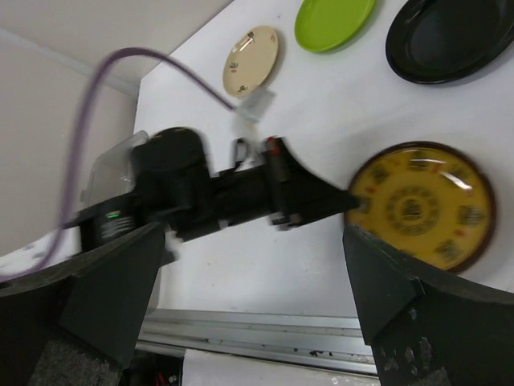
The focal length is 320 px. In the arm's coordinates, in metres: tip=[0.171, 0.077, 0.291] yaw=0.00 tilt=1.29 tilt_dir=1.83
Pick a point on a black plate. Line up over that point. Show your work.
Black plate: at (442, 40)
Spot straight below the gripper: (432, 268)
Gap right in the picture ≈ 0.057 m
Gap up in the picture ≈ 0.268 m
Picture right, in the arm's axes = (cos(yaw), sin(yaw)) = (cos(0.00), sin(0.00)) = (1.000, 0.000)
Picture up, in the arm's axes = (-sin(yaw), cos(yaw)) = (0.000, 1.000)
Move = gap right * picture right + gap up * picture up = 0.057 * (1.000, 0.000) + 0.268 * (0.000, 1.000) = (0.057, 0.268) m
Goal = tip + move = (0.171, 0.077) + (0.057, 0.268) = (0.228, 0.345) m
Length of the move = sqrt(0.057^2 + 0.268^2) = 0.274 m
Lined up before the move (within 0.02 m)? 0.274 >= 0.02, so no
